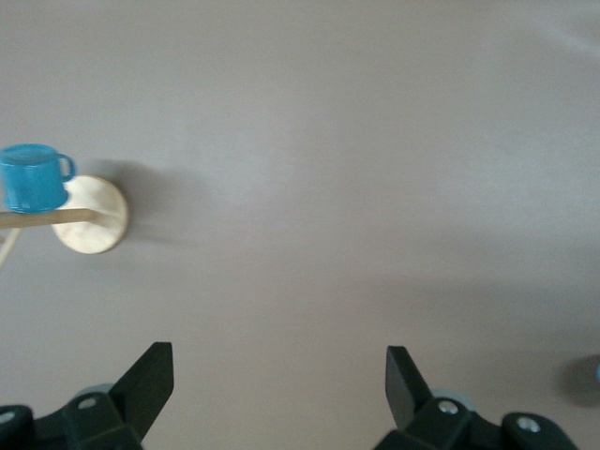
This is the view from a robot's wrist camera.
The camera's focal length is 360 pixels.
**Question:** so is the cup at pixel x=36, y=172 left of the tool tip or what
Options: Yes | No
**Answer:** Yes

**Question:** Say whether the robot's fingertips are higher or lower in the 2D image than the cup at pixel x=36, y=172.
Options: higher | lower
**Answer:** lower

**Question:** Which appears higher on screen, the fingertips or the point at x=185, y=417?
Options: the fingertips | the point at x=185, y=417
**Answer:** the fingertips

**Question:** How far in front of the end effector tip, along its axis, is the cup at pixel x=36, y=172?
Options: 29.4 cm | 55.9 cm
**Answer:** 29.4 cm

